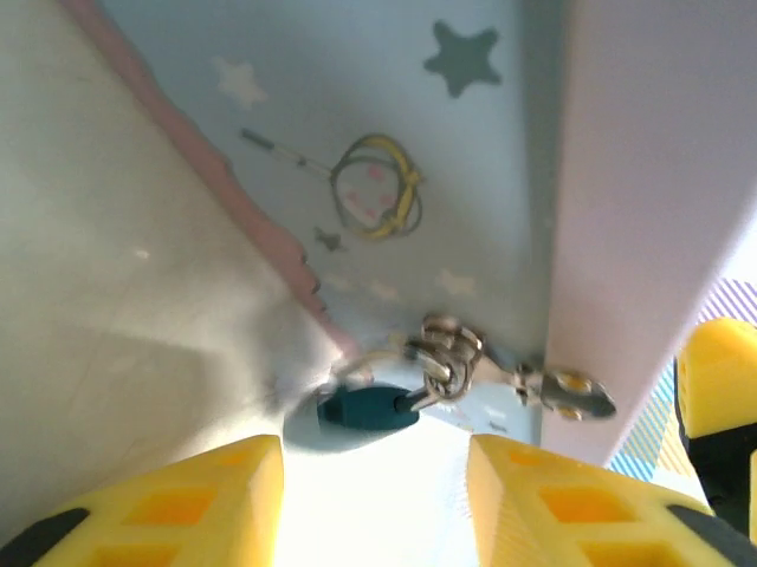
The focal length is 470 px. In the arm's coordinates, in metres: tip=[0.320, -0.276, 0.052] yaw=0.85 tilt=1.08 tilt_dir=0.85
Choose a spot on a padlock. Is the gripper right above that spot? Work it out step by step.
Padlock: pixel (367, 408)
Spot straight below the gripper: (249, 409)
Gap right in the picture ≈ 0.013 m
Gap up in the picture ≈ 0.000 m
Picture right, in the arm's axes = (cos(yaw), sin(yaw)) = (cos(0.85), sin(0.85)) = (0.660, 0.751)
Picture up, in the arm's axes = (-sin(yaw), cos(yaw)) = (-0.751, 0.660)
Move = gap right · picture right + gap up · picture up = 0.013 · (0.660, 0.751) + 0.000 · (-0.751, 0.660) = (0.009, 0.010) m
Target = tip + move = (0.320, -0.276) + (0.009, 0.010) = (0.329, -0.266) m
Distance to move = √(0.009² + 0.010²) = 0.013 m
Lined up (within 0.02 m)? 0.013 < 0.02, so yes
